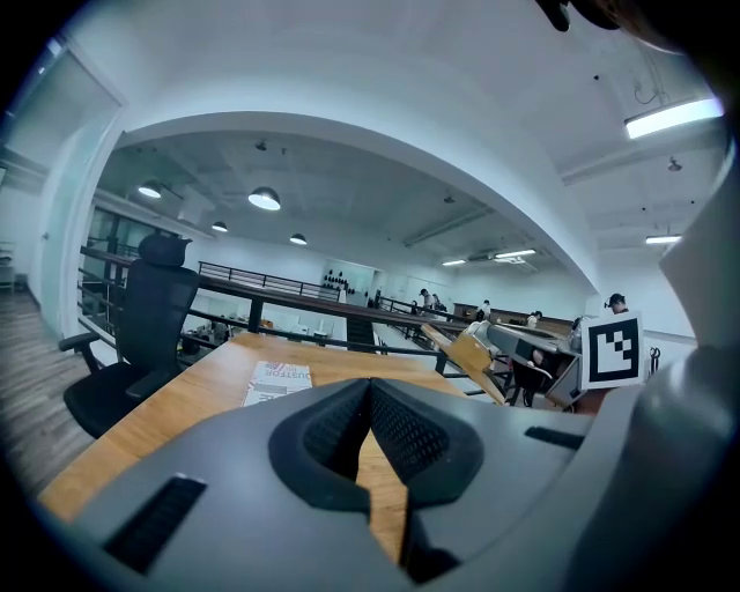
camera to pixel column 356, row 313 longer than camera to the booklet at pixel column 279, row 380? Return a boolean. true
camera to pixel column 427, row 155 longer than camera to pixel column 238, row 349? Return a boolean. true
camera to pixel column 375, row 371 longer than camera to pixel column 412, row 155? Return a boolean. false
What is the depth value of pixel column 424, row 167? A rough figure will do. 128 cm
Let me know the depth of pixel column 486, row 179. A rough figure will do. 128 cm
